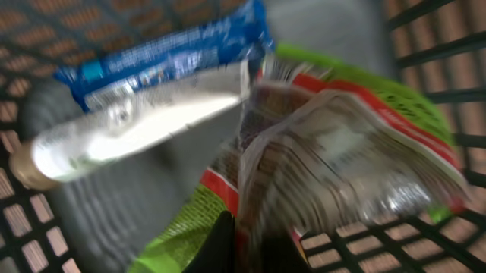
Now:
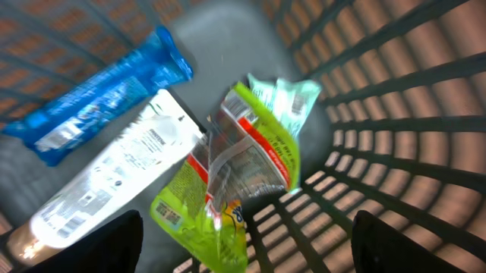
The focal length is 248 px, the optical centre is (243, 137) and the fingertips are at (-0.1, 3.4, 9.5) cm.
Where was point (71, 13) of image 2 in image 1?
out of view
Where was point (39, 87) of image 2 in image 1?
[105, 35]
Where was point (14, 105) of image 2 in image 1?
[74, 48]
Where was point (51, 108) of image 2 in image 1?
[110, 62]
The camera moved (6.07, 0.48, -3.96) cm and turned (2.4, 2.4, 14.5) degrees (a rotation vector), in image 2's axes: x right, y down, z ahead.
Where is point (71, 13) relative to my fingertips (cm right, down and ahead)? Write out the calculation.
Same point in image 1: out of view, so can't triangulate
Estimated depth ~ 19.2 cm
Right of the camera ~ -13.6 cm
Down from the camera ~ -9.8 cm
Offset = (right, down, depth) - fingertips = (-13.6, -9.8, 19.2) - (-0.1, 3.4, 9.5) = (-13.5, -13.2, 9.7) cm
If I closed now, would that point be between the fingertips? no
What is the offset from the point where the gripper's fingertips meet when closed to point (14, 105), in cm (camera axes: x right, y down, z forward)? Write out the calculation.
Same point in image 1: (74, 48)
Lens distortion: small
With the camera's turn undone = (74, 48) rotated by (-2.4, -2.4, -14.5) degrees = (44, 104)
Parallax in x = 44 - 14 = 30 px
Pixels from centre = 44 - 243 = -199 px
Depth = (focal length * move right - pixels from centre * move ahead) / parallax = (248 * 6.07 - (-199) * (-3.96)) / 30 = (1505.36 - 788.04) / 30 = 717.32 / 30 = 23.9 cm
Right of the camera ~ -22.5 cm
Down from the camera ~ -3.2 cm
Offset = (right, down, depth) - fingertips = (-22.5, -3.2, 23.9) - (-0.1, 3.4, 9.5) = (-22.4, -6.6, 14.4) cm
If I closed now, would that point be between the fingertips? no
